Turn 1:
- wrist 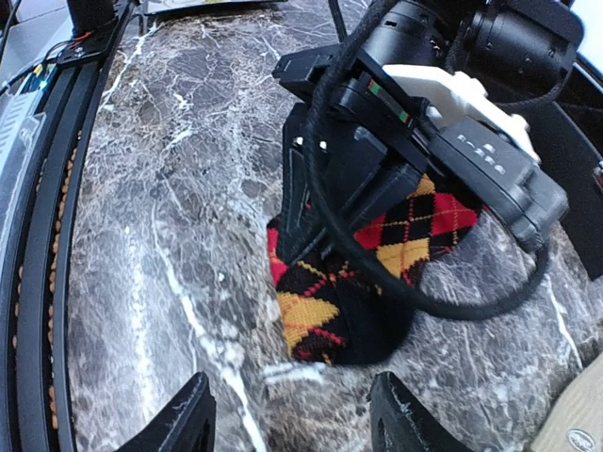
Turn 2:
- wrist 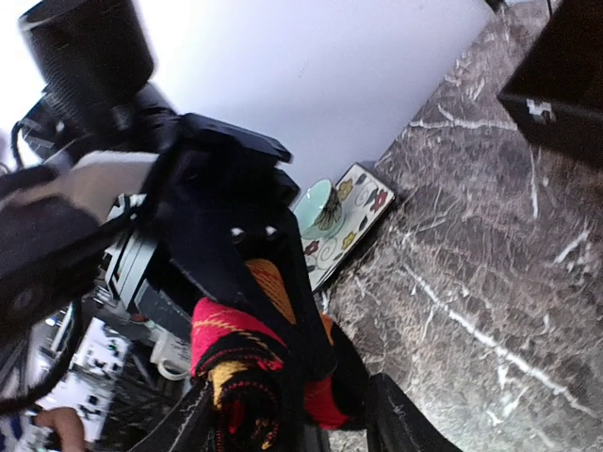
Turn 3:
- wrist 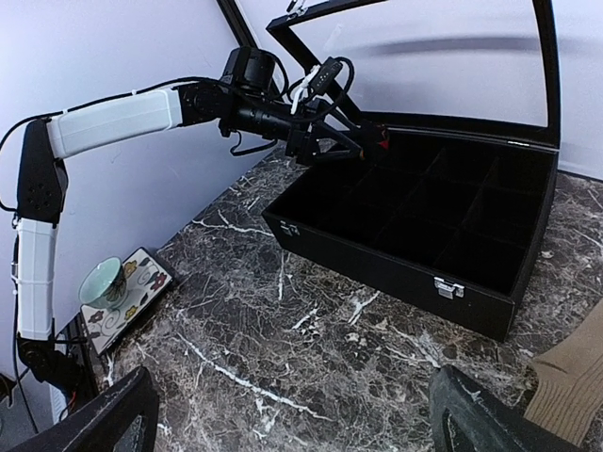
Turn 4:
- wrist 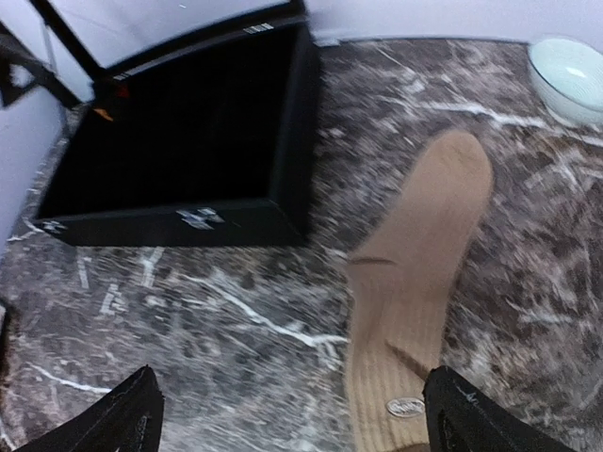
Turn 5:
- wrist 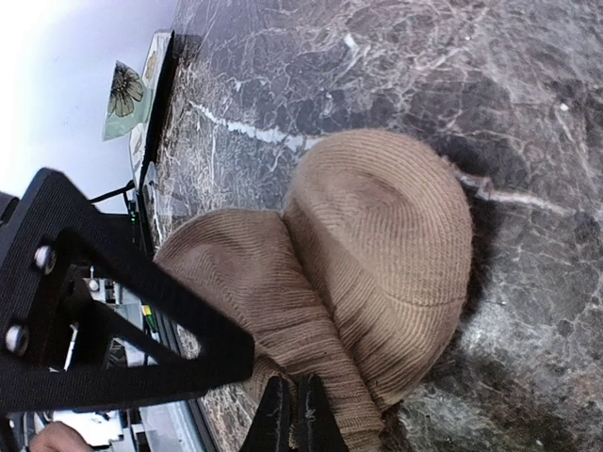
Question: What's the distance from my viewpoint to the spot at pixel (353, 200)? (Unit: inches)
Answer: 3.2 inches

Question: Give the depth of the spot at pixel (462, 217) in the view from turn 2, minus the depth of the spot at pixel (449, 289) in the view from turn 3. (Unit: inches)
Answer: 2.9 inches

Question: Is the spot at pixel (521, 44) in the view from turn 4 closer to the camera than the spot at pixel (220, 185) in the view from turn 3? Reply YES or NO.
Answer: YES

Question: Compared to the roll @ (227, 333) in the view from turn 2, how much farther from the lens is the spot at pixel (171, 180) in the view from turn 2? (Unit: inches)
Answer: 0.9 inches

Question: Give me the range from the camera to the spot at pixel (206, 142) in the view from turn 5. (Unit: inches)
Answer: 8.5 inches

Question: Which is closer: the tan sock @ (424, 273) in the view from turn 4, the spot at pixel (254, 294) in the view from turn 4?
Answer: The tan sock @ (424, 273) in the view from turn 4

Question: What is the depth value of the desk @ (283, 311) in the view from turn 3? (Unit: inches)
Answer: 16.4 inches

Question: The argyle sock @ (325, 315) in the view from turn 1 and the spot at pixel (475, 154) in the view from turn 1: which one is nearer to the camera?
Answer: The spot at pixel (475, 154) in the view from turn 1

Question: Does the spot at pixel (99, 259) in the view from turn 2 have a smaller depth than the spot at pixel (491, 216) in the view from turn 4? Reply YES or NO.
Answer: YES

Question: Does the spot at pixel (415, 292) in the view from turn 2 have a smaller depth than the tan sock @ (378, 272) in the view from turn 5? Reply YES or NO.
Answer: NO

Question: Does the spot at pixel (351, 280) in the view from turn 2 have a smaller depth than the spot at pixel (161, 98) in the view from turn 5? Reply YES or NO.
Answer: NO

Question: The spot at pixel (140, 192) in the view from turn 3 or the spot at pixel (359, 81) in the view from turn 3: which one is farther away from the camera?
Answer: The spot at pixel (140, 192) in the view from turn 3

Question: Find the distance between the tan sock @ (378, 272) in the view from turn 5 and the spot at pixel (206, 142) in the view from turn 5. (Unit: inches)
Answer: 7.0 inches

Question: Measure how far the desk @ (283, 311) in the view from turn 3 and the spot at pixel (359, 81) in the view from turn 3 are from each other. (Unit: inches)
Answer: 16.1 inches

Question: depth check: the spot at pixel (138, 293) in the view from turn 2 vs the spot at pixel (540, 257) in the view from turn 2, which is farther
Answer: The spot at pixel (540, 257) in the view from turn 2

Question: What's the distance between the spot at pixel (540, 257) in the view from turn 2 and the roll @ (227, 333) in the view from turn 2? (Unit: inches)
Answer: 10.7 inches

